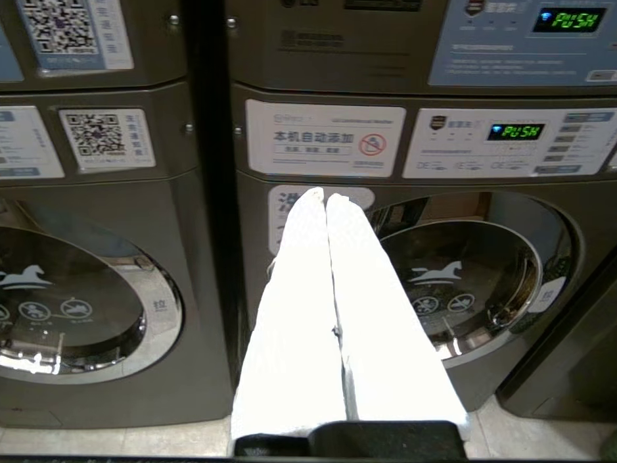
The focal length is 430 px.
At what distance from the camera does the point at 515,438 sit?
3.979 feet

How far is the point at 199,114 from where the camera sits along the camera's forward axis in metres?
0.560

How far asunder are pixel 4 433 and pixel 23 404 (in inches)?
8.21

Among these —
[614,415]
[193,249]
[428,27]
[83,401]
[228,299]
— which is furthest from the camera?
[614,415]

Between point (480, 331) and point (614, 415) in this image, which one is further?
point (614, 415)

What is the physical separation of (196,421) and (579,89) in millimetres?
1118

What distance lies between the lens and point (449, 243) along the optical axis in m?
0.725

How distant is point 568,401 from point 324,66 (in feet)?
3.778

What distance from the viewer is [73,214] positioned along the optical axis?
60.8 centimetres

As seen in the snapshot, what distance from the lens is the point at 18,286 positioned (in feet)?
2.354

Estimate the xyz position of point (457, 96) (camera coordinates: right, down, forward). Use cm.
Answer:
(17.5, -16.0, 51.8)

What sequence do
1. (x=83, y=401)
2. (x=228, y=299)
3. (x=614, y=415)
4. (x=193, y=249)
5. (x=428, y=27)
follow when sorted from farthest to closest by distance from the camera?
(x=614, y=415) > (x=83, y=401) > (x=228, y=299) > (x=193, y=249) > (x=428, y=27)

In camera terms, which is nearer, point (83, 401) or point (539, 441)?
point (83, 401)

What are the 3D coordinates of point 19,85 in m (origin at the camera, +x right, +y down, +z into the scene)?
(-0.323, -0.163, 0.462)

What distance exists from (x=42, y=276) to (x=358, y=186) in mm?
552

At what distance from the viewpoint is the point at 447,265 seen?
765mm

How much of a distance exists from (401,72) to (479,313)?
1.893 ft

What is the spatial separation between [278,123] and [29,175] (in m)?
0.336

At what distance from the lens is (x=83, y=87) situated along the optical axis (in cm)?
47.6

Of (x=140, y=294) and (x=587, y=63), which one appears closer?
(x=587, y=63)

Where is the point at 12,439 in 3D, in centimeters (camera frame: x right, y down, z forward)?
(-79.9, 56.1, 110.4)

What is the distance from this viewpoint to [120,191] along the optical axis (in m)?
0.587

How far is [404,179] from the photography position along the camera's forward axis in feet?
1.967
